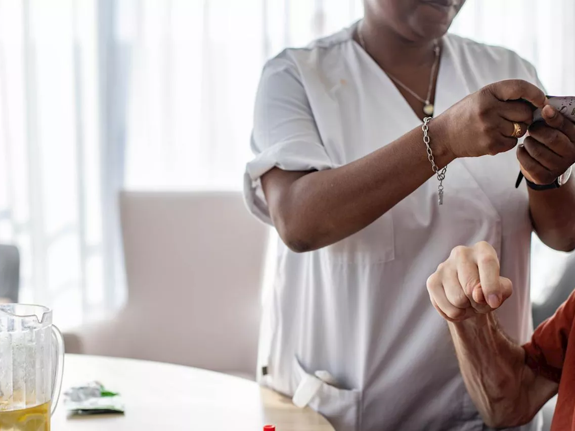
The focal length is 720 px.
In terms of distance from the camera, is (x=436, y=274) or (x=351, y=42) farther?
(x=351, y=42)

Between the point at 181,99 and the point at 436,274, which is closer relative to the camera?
the point at 436,274

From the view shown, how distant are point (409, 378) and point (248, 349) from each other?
1048 millimetres

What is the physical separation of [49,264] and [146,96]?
751 mm

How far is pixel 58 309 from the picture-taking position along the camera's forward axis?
9.05 ft

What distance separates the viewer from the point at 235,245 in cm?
226

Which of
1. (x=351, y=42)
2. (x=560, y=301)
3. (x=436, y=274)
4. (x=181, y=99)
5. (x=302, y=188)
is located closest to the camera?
(x=436, y=274)

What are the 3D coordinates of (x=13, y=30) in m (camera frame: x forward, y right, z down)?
(2.70, -1.03, -0.70)

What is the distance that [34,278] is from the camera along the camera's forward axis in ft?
9.06

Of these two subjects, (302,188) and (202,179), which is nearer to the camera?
(302,188)

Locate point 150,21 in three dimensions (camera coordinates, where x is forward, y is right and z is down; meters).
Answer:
(2.66, -0.51, -0.72)

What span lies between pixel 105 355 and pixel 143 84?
1.02 metres

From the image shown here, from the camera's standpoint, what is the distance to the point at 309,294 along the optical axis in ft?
4.38

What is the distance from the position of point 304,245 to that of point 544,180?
394 millimetres

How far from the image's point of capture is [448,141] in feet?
3.35

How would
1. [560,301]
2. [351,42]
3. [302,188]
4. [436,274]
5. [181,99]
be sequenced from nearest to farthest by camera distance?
[436,274], [302,188], [351,42], [560,301], [181,99]

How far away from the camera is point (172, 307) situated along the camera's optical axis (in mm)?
2227

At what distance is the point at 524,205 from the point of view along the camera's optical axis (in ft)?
4.32

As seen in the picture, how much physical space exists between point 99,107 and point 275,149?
5.21 feet

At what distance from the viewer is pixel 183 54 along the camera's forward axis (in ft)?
8.83

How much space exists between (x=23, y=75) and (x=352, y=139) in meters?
1.79

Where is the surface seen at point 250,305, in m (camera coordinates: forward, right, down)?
(2.24, -0.12, 0.28)

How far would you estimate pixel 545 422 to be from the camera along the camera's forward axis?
151 cm
